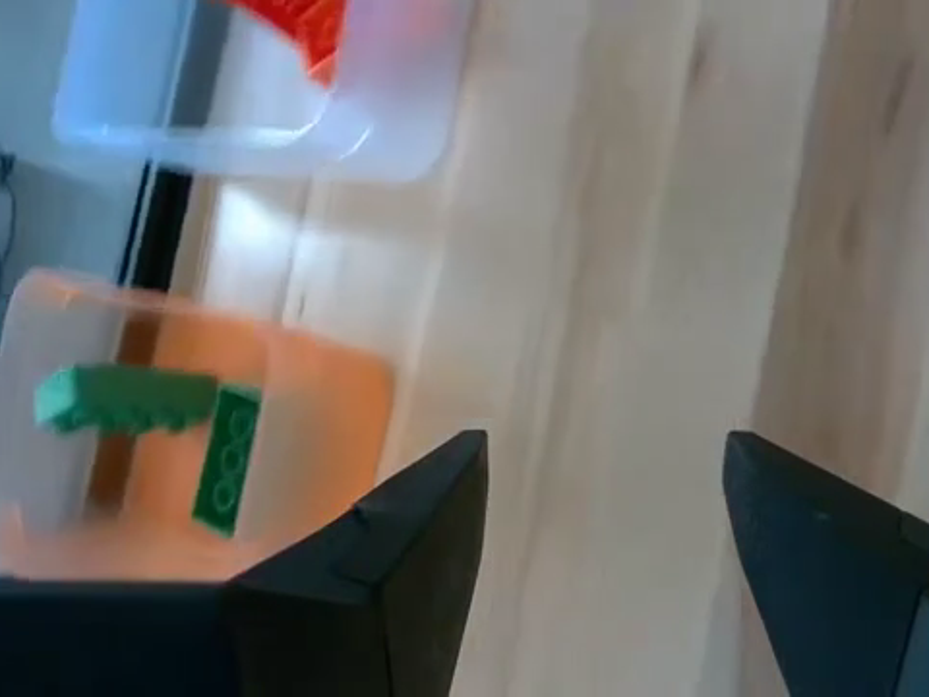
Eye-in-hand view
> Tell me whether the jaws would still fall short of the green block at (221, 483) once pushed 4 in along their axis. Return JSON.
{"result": true}
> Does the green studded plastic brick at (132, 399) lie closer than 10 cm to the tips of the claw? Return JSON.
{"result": false}
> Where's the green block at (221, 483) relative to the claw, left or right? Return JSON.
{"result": "left"}
